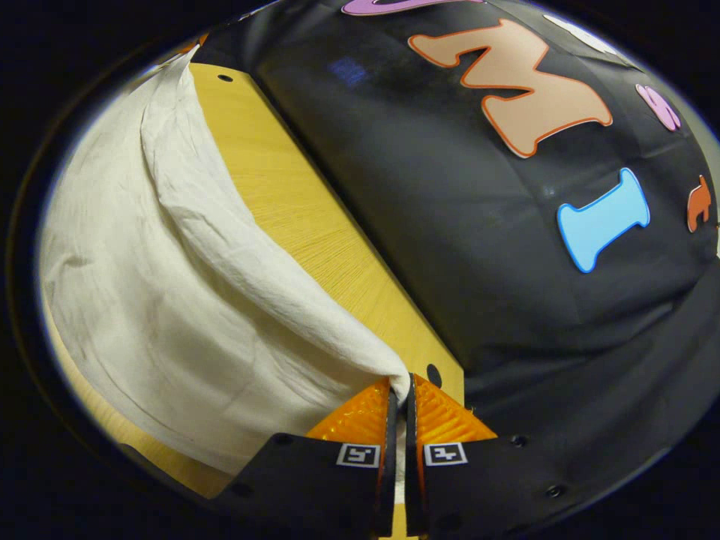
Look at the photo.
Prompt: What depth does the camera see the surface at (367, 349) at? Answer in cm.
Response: 11.6

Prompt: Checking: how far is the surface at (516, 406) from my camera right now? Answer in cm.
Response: 48.3

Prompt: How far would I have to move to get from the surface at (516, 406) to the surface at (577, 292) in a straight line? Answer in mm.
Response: 427

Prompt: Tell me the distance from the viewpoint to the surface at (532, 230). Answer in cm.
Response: 35.1

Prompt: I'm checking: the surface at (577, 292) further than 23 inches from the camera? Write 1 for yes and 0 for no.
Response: 0

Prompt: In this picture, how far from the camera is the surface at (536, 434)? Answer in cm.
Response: 36.6

